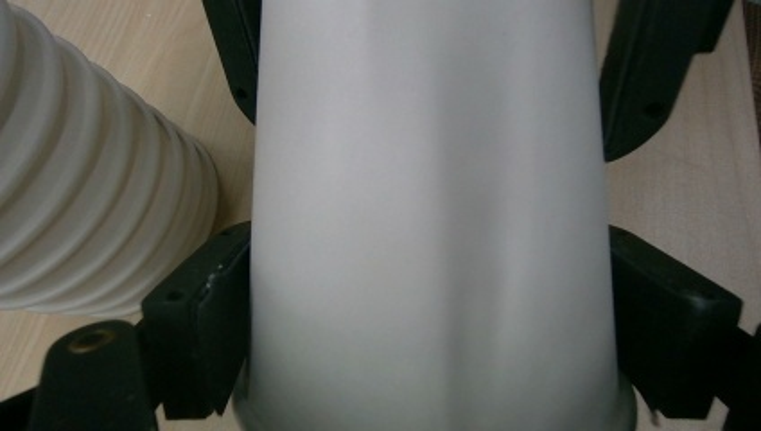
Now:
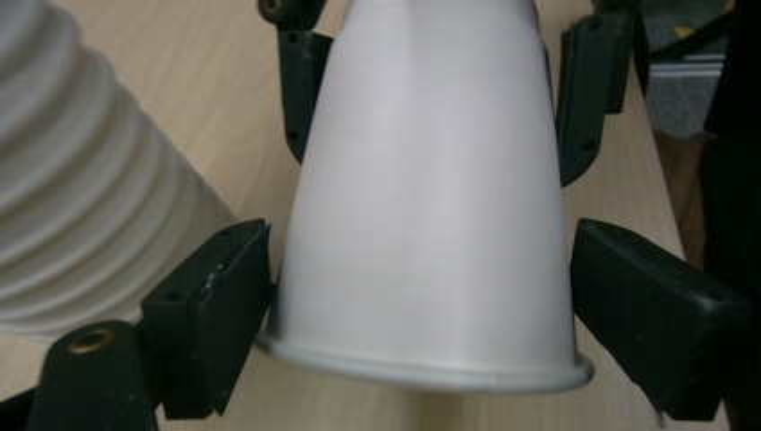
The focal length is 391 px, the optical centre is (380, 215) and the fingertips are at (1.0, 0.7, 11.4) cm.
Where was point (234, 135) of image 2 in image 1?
[180, 24]
